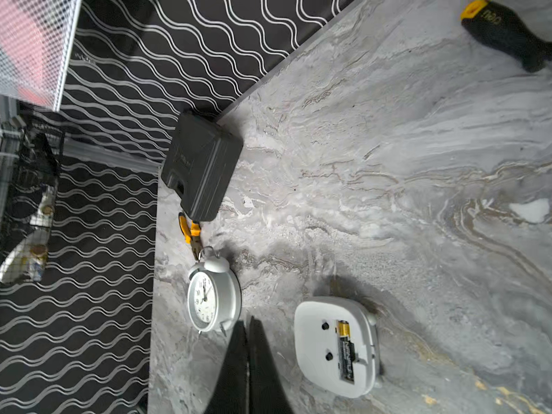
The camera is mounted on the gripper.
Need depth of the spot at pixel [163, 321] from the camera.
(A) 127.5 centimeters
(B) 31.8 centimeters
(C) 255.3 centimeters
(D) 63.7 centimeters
D
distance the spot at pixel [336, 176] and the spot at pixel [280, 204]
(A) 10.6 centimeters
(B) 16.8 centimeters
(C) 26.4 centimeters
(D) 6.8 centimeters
A
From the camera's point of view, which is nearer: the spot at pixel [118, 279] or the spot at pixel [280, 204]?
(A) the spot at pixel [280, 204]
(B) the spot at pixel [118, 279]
A
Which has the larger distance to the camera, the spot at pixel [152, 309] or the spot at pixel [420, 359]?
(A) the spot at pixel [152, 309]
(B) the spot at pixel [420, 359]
A
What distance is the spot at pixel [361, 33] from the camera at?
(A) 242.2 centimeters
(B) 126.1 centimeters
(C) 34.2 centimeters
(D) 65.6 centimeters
C
